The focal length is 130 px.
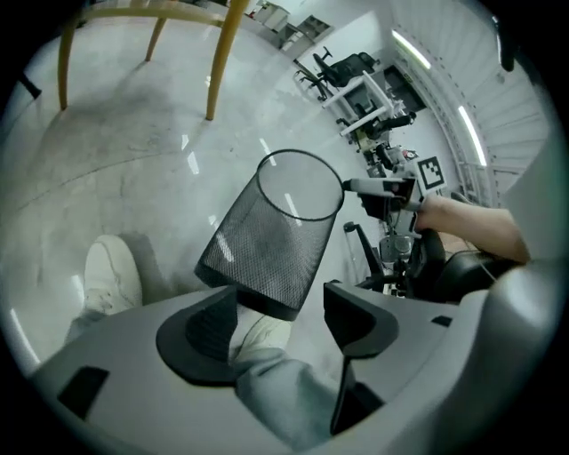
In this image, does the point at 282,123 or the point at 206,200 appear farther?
the point at 282,123

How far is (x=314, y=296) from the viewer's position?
457 millimetres

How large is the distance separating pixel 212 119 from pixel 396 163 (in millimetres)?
3316

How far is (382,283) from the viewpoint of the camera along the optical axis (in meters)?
0.583

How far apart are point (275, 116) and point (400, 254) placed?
1623mm

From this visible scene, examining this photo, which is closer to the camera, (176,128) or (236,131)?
(176,128)

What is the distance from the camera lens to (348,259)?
70.2 centimetres

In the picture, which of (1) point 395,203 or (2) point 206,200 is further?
(2) point 206,200

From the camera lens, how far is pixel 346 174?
1062mm

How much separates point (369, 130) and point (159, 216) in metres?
2.344

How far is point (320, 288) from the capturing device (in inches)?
19.27

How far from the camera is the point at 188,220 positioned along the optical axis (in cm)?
26.0

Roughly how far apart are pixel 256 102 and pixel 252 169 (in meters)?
0.437

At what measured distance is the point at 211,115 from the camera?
323 mm

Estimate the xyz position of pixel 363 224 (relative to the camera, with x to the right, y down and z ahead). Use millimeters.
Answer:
(682, -1, 1035)

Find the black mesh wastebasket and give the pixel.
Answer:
(272, 245)

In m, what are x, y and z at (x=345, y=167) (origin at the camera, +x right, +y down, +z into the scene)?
(0.572, -0.520, 1.103)

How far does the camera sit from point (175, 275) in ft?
0.719
